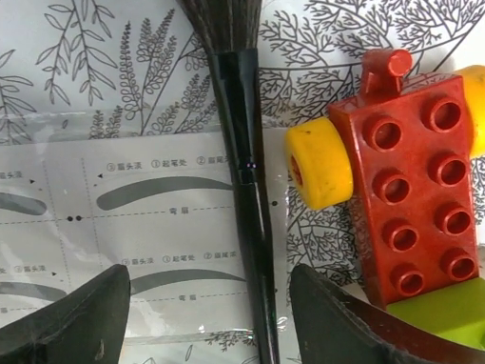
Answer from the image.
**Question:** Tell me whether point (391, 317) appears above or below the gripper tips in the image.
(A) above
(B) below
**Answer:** B

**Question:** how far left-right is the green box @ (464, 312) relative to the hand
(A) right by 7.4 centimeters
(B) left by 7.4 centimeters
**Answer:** A

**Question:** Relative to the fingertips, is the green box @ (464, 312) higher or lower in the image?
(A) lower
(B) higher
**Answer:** A

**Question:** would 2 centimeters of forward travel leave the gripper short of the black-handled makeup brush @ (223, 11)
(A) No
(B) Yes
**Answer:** B

